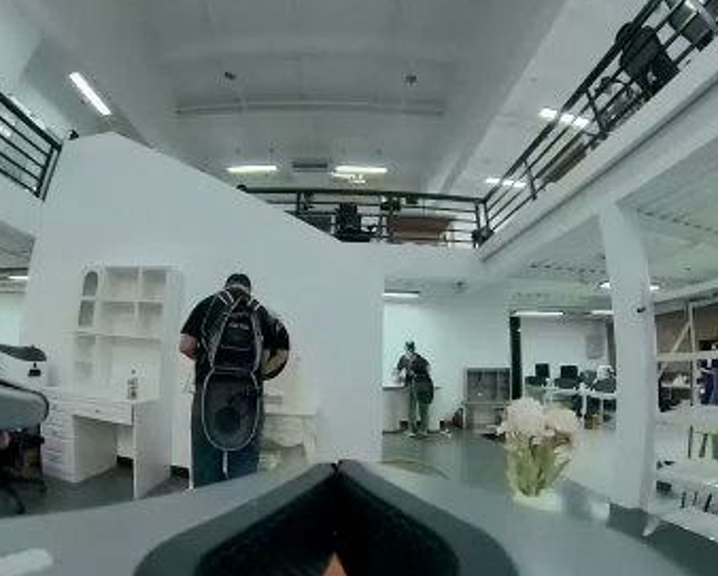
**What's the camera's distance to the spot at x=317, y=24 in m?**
4.32 m

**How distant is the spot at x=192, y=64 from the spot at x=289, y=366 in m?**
5.90 m

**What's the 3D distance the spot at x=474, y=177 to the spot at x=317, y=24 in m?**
4.92 m

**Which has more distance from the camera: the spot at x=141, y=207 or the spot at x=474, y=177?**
the spot at x=474, y=177

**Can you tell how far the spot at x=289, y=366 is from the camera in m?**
2.64 m

